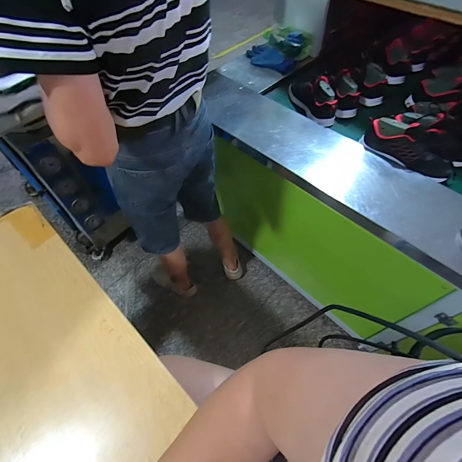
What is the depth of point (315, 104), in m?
0.904
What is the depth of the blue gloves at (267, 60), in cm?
114.6
